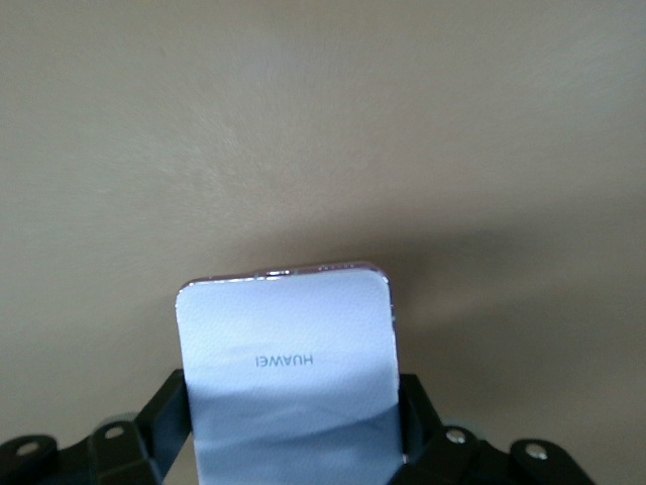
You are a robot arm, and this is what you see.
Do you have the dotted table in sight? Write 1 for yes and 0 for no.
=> 0
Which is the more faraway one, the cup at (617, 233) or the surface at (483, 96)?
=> I can't see the cup here.
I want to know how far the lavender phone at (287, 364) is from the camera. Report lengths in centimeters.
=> The camera is 13.1 cm from the lavender phone at (287, 364).
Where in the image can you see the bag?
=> I can't find the bag in this picture.
